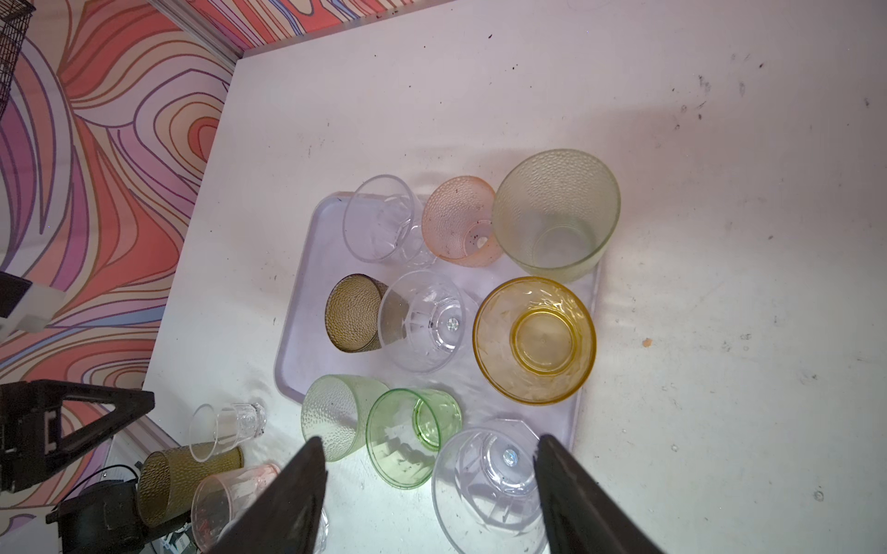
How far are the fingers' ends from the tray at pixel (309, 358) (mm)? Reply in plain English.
Measured from the fingertips, the tray is 370mm away.
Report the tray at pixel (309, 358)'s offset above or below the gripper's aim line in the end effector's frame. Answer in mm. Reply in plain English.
The gripper should go 199mm down.
